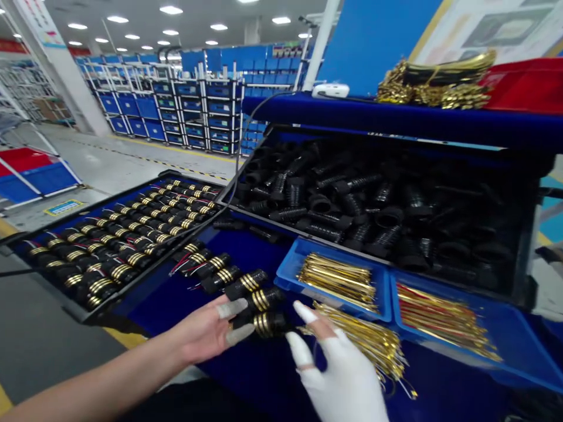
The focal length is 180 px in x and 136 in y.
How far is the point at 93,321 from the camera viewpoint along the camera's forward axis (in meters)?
0.28

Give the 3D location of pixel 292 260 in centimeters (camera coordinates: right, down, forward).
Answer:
(2.1, 15.2, 44.7)

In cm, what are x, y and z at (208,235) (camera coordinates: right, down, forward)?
(-21.5, 9.7, 51.0)

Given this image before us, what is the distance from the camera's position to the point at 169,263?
39.4 centimetres

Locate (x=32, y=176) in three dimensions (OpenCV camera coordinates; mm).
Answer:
(-2926, -546, 1510)

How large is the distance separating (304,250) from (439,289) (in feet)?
0.87

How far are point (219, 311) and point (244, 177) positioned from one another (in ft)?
1.31

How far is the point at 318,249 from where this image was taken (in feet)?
1.67

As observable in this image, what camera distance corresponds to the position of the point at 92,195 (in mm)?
2073

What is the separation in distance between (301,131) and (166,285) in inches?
26.28

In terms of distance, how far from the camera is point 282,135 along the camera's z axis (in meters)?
0.58

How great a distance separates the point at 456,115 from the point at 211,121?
319.9cm

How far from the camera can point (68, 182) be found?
1.84 metres

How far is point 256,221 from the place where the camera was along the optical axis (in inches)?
19.01

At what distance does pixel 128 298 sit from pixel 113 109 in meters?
5.66

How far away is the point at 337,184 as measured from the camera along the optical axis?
43.6cm

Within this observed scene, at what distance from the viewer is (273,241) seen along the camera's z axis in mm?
508
